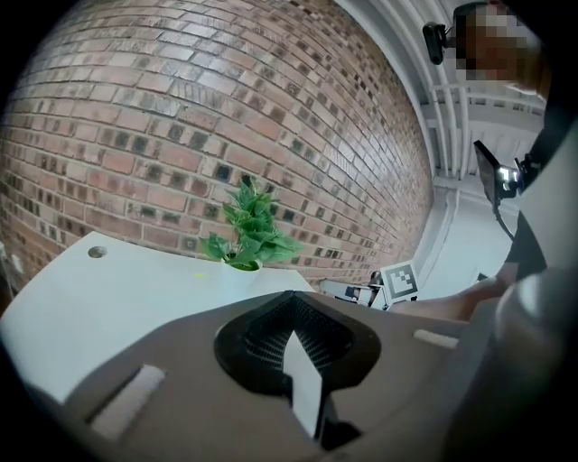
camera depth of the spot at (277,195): 0.460 metres
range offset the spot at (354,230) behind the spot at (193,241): 0.375 metres
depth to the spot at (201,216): 0.365 metres
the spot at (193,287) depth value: 0.288 metres
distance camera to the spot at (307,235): 0.585 metres
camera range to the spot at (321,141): 0.465 metres
